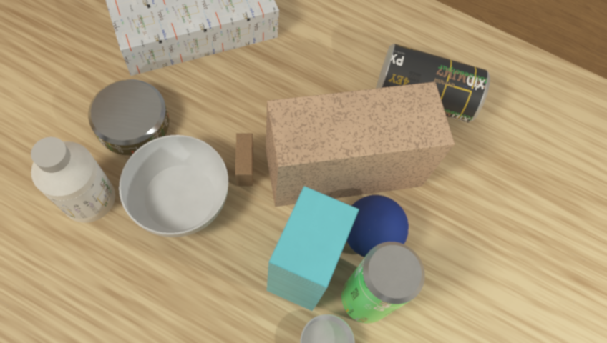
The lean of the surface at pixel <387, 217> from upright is 82°.
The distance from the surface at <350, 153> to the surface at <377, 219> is 8 cm.
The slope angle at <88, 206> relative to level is 90°.
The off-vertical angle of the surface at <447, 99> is 31°.
